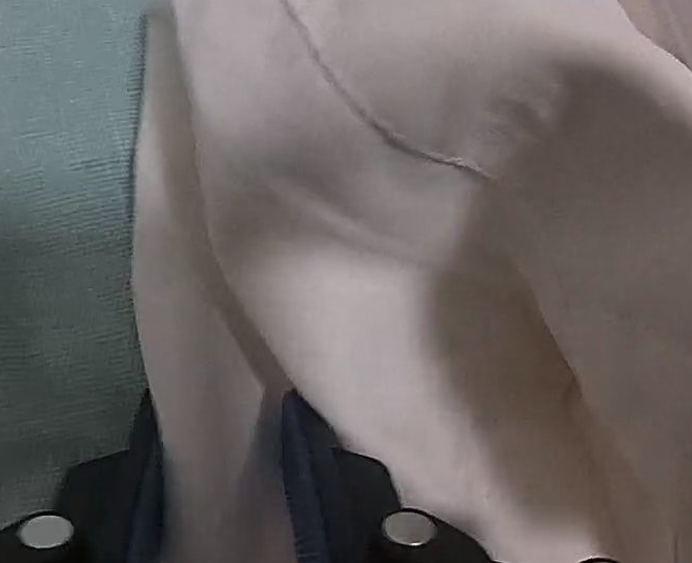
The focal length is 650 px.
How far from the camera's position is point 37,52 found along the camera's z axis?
126mm

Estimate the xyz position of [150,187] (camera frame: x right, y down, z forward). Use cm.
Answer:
(-3.9, -1.9, 12.4)

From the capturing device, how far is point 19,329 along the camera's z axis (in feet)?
0.364

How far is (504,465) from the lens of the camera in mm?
120

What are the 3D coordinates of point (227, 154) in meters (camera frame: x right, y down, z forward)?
(-0.020, -0.022, 0.108)

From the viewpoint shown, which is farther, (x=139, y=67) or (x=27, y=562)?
(x=139, y=67)

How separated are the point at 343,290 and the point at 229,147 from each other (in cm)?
3.1

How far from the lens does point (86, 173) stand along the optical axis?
12.4cm

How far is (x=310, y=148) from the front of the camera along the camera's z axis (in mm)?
106

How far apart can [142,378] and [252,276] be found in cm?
3.0

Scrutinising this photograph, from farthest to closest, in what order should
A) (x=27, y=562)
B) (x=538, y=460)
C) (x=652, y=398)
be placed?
(x=538, y=460) > (x=652, y=398) > (x=27, y=562)

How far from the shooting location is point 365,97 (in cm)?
10.2

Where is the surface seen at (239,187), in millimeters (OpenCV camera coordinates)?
(-18, -16, 109)

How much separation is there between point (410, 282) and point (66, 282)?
65mm

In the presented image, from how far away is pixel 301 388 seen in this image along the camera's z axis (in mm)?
109

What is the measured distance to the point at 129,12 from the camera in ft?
0.448

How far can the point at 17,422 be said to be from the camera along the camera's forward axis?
0.107m

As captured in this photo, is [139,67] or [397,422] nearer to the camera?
[397,422]

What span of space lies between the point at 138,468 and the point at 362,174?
2.31 inches

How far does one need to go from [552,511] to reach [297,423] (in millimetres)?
58

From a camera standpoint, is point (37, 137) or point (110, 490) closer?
point (110, 490)

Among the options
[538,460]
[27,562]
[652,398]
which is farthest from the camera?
[538,460]

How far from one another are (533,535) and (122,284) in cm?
9.6
